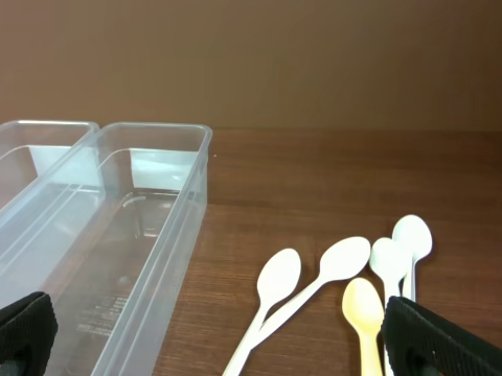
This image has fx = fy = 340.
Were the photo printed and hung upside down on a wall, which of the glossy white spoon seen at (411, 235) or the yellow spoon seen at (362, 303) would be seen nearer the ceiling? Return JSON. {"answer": "the yellow spoon"}
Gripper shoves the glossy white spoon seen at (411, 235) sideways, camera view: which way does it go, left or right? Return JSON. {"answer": "right"}
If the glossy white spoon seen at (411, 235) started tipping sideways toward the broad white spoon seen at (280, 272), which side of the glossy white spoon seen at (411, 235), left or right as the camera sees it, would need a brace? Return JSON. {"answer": "left"}
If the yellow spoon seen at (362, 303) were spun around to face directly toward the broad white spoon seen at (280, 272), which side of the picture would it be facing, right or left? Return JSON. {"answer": "left"}
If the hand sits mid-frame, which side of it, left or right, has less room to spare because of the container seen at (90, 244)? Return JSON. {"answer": "left"}
